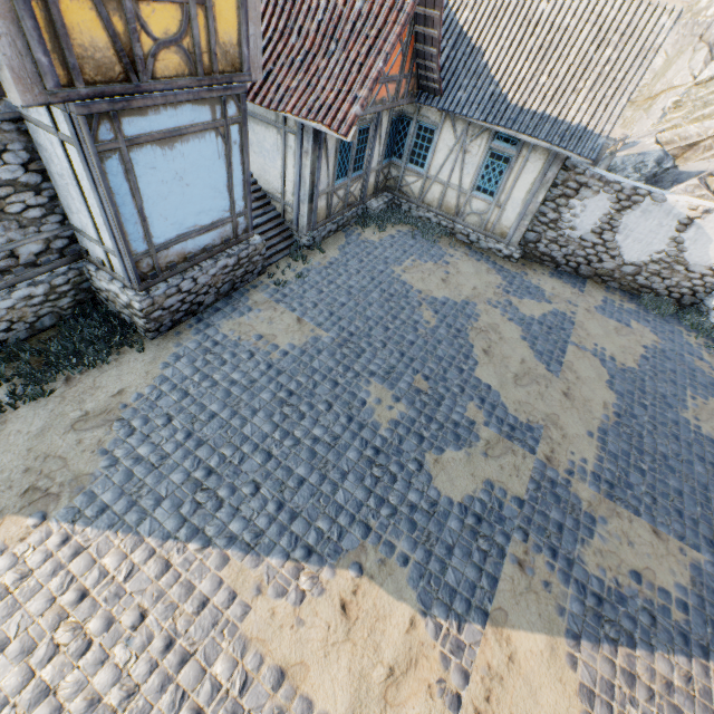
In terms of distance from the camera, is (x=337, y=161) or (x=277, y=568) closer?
(x=277, y=568)

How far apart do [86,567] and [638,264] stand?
15183 mm

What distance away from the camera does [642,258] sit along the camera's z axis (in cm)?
1113

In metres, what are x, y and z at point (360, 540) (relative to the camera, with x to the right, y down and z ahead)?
(0.06, 2.79, 5.42)

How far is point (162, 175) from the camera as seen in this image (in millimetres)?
5980

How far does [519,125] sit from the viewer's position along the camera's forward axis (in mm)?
9555

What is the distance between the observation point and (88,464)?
548 centimetres

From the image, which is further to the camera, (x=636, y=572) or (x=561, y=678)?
(x=636, y=572)

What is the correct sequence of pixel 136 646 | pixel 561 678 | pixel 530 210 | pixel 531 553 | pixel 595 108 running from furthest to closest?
pixel 530 210
pixel 595 108
pixel 531 553
pixel 561 678
pixel 136 646

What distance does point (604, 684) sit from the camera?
4.75 m

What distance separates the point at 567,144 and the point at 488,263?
11.9 ft

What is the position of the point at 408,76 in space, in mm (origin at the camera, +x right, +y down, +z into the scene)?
(1377, -7448, 9477)

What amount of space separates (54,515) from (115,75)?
609 centimetres

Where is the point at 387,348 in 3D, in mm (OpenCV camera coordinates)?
(708, -193, 8242)

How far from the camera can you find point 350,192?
11.1 meters

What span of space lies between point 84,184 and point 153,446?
424 centimetres

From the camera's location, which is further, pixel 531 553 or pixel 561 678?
pixel 531 553

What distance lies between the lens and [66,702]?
3.85 meters

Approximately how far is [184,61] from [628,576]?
1066 centimetres

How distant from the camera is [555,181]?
34.3ft

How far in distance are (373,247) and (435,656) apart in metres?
9.76

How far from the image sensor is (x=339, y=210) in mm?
11086

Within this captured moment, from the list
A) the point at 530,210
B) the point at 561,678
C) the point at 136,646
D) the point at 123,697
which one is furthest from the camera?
the point at 530,210
